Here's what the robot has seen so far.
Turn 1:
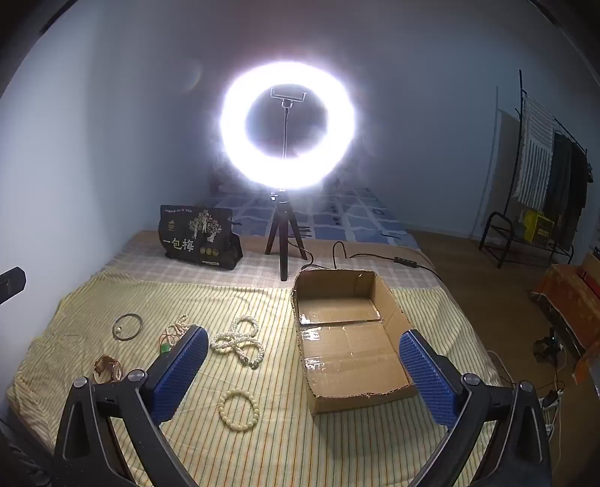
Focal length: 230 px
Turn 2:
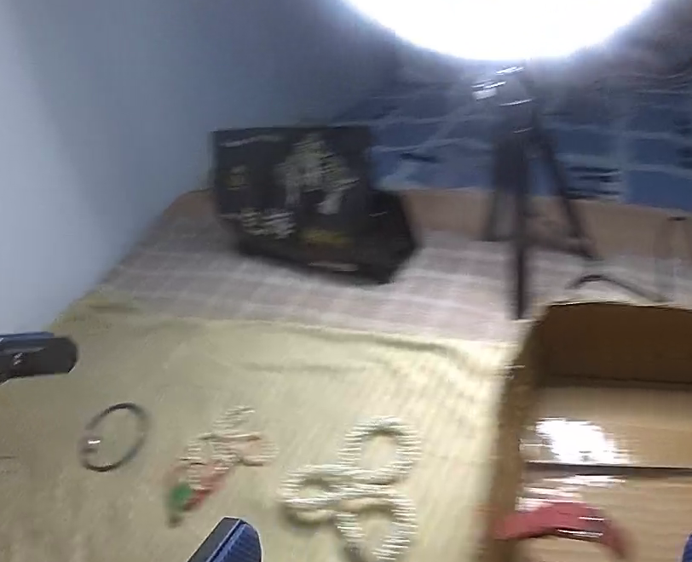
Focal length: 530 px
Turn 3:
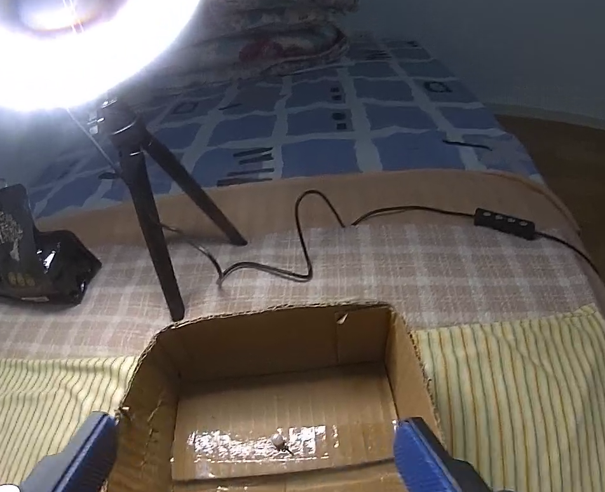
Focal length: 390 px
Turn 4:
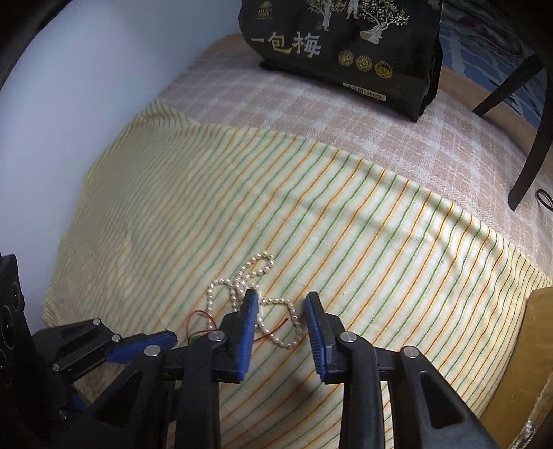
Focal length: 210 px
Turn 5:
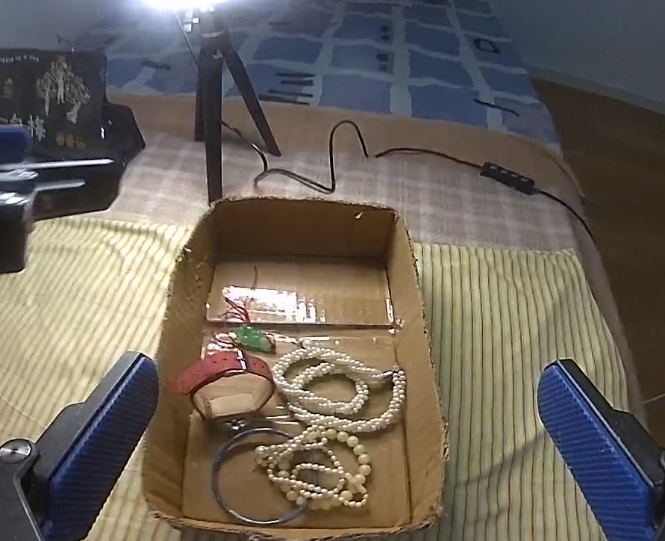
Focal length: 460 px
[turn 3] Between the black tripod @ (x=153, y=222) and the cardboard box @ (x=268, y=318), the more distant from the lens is the black tripod.
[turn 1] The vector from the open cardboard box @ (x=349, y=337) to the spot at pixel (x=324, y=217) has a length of 67.5 centimeters.
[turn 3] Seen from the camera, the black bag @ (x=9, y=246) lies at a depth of 34.5 centimeters.
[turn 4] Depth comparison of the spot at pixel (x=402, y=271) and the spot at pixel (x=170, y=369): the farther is the spot at pixel (x=402, y=271).
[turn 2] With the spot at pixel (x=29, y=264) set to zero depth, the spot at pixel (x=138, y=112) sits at 11.9 centimeters.
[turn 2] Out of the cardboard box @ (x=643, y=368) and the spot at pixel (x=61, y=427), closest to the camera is the cardboard box @ (x=643, y=368).
